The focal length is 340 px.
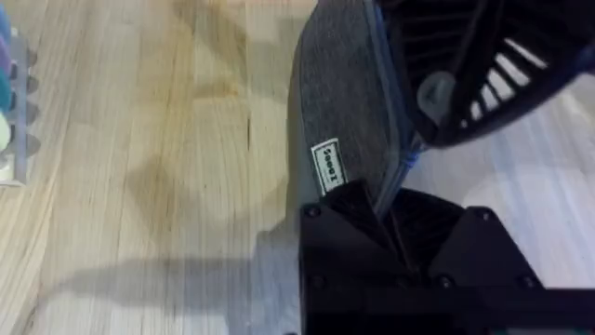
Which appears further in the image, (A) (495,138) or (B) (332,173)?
(A) (495,138)

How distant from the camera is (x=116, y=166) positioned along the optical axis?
25.6 cm

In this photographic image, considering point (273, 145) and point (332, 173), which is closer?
point (332, 173)

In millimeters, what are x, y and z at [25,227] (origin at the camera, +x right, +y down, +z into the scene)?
(-184, 38, 231)

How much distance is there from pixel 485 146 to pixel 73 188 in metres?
0.35

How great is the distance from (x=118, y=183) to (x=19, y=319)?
10.1cm

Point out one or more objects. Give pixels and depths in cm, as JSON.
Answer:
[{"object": "white label", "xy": [327, 167], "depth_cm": 21.4}, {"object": "grey fabric", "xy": [339, 102], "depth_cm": 20.9}]

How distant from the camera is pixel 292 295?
9.70 inches

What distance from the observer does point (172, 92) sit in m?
0.29

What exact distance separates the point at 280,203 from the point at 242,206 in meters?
0.03

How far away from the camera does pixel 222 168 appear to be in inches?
10.65

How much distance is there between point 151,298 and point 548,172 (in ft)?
1.20

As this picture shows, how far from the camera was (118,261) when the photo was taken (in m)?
0.23

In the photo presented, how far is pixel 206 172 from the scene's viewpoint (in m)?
0.27

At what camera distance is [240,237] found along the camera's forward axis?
0.25m

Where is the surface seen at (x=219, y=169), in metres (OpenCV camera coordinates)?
(-0.060, -0.001, 0.270)

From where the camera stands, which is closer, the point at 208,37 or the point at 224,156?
the point at 224,156

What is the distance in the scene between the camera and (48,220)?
9.26 inches
